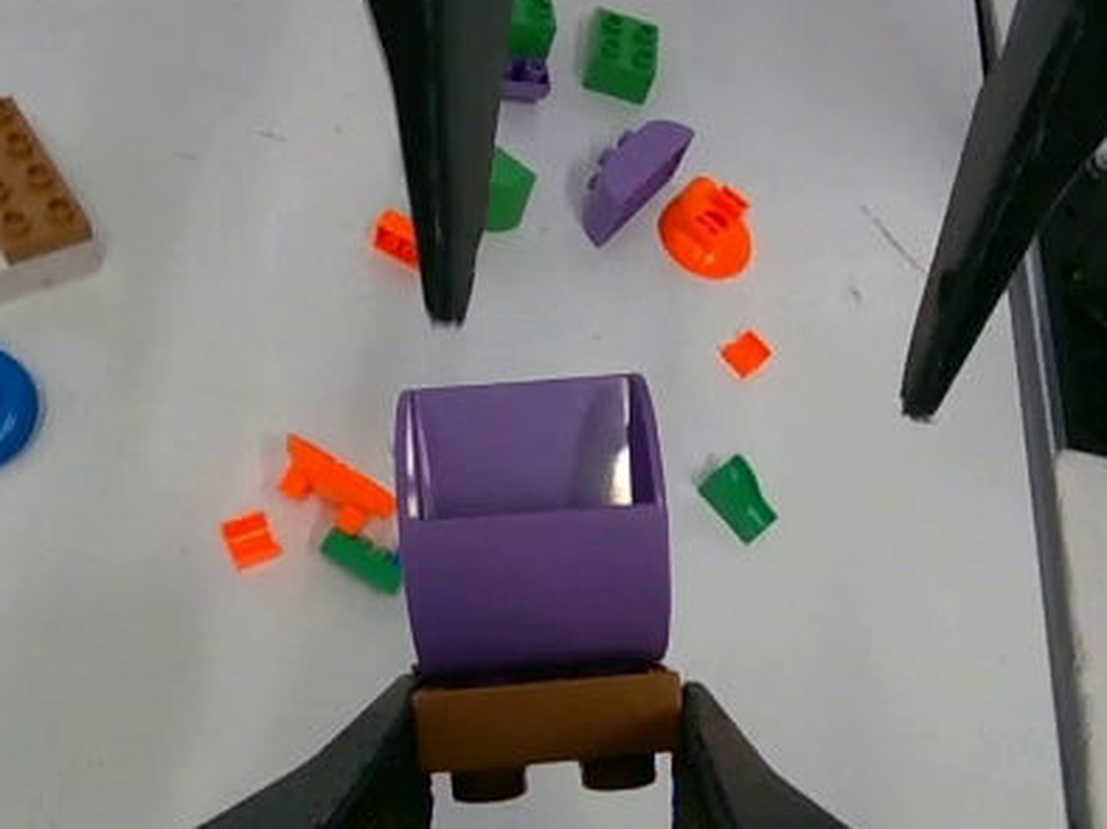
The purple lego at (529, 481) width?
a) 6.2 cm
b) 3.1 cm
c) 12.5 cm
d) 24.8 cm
b) 3.1 cm
